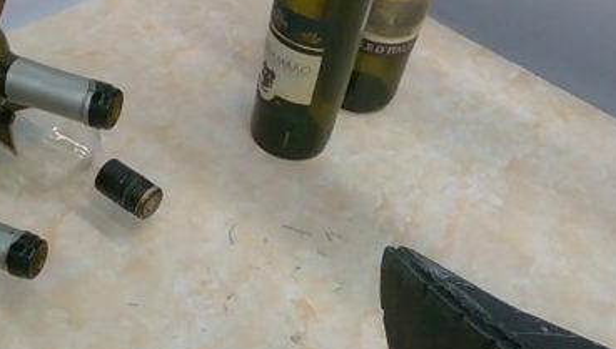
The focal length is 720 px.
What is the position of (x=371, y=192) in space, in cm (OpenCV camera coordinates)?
(5.1, 1.6, 64.7)

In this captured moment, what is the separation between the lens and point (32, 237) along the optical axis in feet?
1.398

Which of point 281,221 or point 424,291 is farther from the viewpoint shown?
point 281,221

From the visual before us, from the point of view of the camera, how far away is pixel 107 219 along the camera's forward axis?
22.16 inches

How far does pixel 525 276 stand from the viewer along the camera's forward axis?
616 millimetres

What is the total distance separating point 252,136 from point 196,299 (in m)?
0.191

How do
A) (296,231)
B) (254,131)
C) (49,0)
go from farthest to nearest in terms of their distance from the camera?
(49,0), (254,131), (296,231)

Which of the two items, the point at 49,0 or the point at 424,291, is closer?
the point at 424,291

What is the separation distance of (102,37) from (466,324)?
0.684m

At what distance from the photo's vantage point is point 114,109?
0.431 m

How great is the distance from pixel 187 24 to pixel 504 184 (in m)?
0.360

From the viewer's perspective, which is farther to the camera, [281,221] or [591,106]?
[591,106]

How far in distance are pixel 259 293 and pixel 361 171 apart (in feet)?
0.558

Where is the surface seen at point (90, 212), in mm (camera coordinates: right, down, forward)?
(-175, 31, 563)

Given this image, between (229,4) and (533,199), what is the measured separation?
383 mm

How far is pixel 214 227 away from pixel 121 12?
319 mm

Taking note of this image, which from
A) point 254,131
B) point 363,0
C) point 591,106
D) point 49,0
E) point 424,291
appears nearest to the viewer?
point 424,291

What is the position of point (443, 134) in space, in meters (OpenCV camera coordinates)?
(0.124, -0.038, 0.726)

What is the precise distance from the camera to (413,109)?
0.743 metres

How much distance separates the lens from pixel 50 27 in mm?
728

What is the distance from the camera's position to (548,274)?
622 mm

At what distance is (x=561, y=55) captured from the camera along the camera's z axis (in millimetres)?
886

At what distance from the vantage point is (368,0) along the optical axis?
0.558 metres
